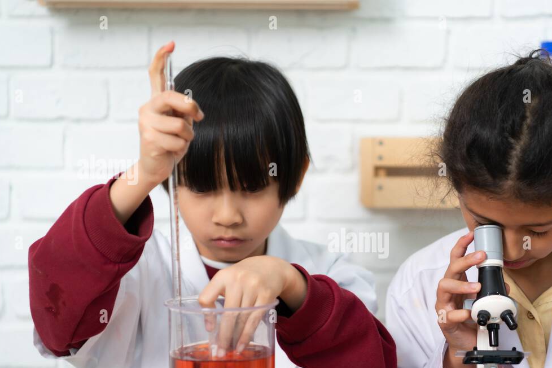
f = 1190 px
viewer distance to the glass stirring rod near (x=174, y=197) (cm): 122
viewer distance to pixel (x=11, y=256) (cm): 196
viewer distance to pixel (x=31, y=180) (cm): 194
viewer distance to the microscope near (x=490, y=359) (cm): 128
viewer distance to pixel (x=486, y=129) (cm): 143
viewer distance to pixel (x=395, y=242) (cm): 198
